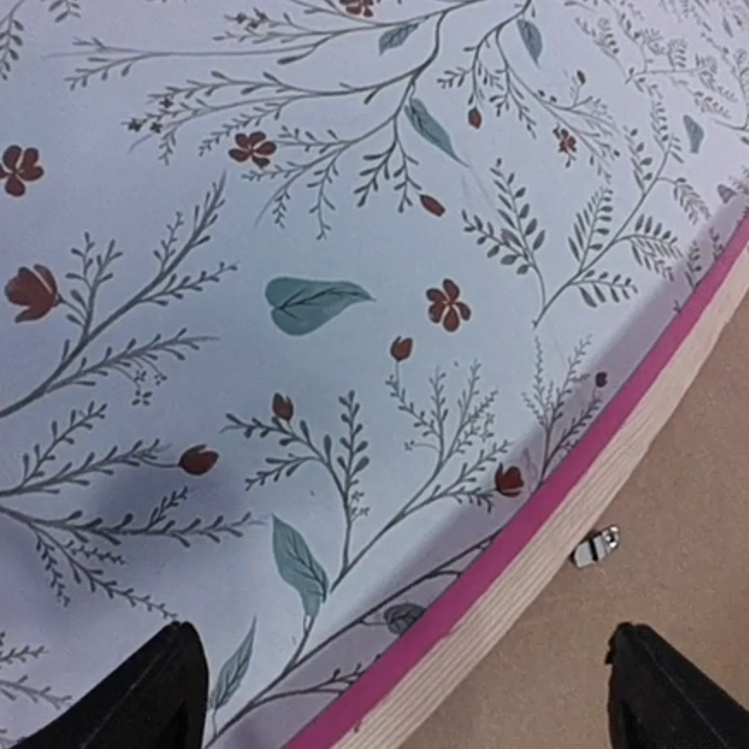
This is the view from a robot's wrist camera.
Prompt: Along the direction of approach, how far does the small metal clip at pixel (603, 543) lie ahead of the tips?
Response: about 2.9 inches

Prompt: left or right of the gripper, the small metal clip at pixel (603, 543)?
Response: right

